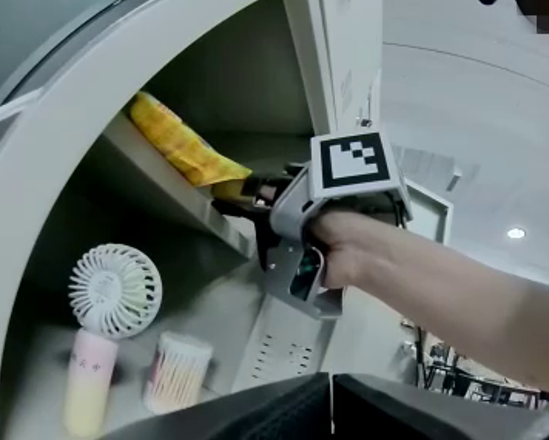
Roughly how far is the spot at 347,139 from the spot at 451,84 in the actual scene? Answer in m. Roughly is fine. 1.94 metres
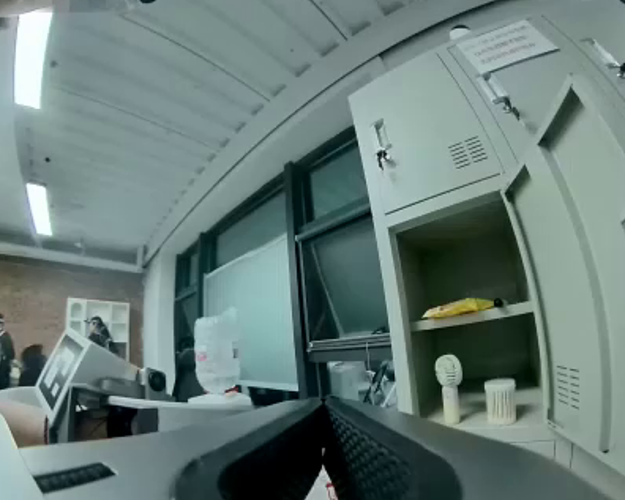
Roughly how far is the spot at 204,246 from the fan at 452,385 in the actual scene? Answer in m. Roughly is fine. 3.17 metres
